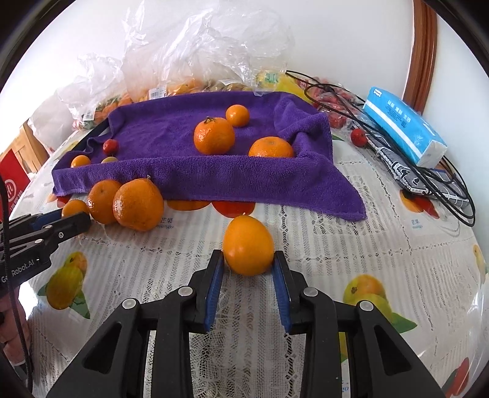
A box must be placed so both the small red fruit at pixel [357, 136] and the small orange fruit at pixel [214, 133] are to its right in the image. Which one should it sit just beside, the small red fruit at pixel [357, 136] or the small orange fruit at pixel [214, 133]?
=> the small orange fruit
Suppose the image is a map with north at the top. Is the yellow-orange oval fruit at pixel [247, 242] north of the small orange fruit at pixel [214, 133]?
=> no
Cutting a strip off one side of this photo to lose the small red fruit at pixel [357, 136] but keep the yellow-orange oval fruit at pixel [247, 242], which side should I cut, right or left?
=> right
